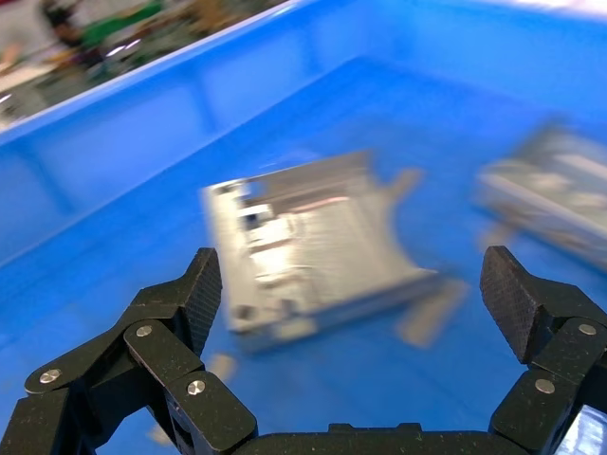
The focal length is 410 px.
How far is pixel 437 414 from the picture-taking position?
0.628 ft

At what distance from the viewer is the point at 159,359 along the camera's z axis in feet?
0.318

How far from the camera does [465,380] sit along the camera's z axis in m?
0.201

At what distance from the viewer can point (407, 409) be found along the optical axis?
19.6 cm

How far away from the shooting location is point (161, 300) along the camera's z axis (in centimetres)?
12.3

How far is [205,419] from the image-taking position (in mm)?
80

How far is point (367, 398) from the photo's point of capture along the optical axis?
0.204 meters

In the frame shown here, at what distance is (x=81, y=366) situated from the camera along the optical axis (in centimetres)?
9.7

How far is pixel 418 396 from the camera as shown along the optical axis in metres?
0.200

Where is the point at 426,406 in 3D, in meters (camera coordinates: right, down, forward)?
(0.059, 0.087, 0.195)

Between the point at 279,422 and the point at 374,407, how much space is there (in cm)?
4.8

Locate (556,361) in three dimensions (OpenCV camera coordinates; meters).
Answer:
(0.057, 0.030, 0.089)

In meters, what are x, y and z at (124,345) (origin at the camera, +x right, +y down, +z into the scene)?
(-0.047, 0.031, 0.109)
